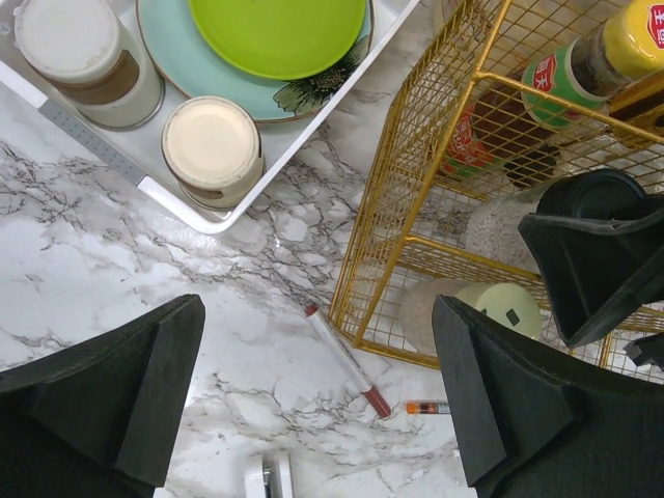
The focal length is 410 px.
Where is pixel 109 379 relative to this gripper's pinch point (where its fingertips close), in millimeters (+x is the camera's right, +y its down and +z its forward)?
(-42, 8, -63)

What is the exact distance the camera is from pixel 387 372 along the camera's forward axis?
0.380 meters

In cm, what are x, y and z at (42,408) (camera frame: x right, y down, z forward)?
(-4.9, 2.6, 6.7)

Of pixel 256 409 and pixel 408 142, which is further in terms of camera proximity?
pixel 256 409

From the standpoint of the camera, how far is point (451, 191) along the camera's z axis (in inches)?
15.62

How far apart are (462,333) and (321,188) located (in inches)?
11.00

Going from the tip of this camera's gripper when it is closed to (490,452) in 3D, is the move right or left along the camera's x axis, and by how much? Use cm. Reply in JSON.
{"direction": "right", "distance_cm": 4.3}

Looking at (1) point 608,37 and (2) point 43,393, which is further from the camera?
(1) point 608,37

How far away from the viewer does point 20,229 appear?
335mm

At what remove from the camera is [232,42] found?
0.348m

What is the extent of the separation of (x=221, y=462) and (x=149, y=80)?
32.7 centimetres

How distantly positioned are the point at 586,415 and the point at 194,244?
0.340 m

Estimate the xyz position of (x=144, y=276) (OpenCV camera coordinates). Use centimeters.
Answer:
(-16.5, 1.9, 34.9)

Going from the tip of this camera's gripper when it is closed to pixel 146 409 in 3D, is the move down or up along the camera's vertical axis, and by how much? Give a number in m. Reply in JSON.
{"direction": "down", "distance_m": 0.021}

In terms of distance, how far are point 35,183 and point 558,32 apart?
408 millimetres

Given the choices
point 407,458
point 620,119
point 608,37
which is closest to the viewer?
point 608,37

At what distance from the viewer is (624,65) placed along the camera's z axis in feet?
0.582

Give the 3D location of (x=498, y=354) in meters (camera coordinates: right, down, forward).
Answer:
(0.036, 0.022, 0.090)

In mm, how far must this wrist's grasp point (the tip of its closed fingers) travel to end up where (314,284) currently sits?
224

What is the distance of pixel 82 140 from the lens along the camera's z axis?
0.268m

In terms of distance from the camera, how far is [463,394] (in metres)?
0.114

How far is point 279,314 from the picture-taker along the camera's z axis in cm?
36.6

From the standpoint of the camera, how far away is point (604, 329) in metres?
0.184

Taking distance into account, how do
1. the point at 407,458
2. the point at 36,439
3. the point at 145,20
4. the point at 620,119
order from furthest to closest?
the point at 407,458 > the point at 145,20 > the point at 620,119 > the point at 36,439

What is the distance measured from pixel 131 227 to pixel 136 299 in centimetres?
6.2

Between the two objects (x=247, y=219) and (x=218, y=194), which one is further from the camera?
(x=247, y=219)

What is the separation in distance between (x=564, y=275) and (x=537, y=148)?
89mm
